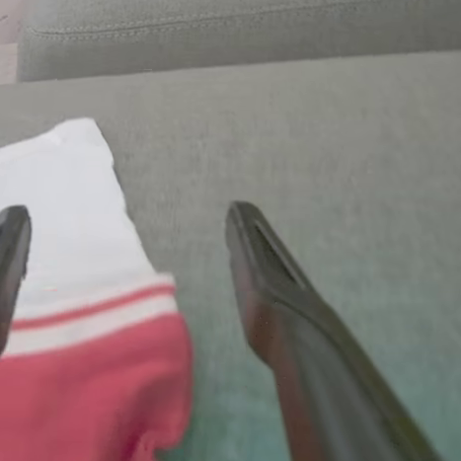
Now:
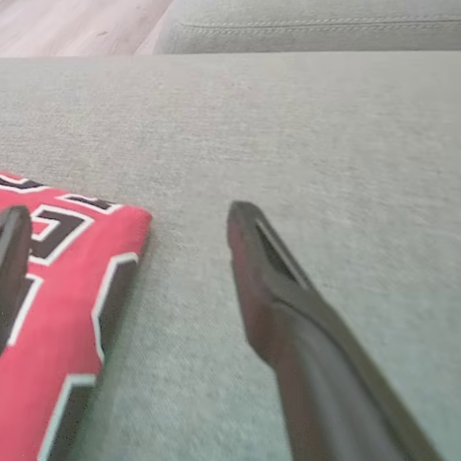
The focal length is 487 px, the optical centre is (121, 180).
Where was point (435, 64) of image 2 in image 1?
[296, 98]
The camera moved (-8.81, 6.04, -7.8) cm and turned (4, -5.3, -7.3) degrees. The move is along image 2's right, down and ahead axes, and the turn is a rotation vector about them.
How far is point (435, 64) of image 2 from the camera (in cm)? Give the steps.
Match in image 1: (296, 98)
Lens distortion: small
With the camera's turn undone = (296, 98) rotated by (-4, 5.3, 7.3) degrees = (354, 156)
Shift in y = 156 - 64 = 92 px
Pixels from centre = 156 - 180 = -24 px
Depth = (focal length · move down - pixels from centre · move ahead) / shift = (487 · 6.04 - (-24) · (-7.8)) / 92 = (2941.48 - 187.2) / 92 = 2754.28 / 92 = 29.9 cm
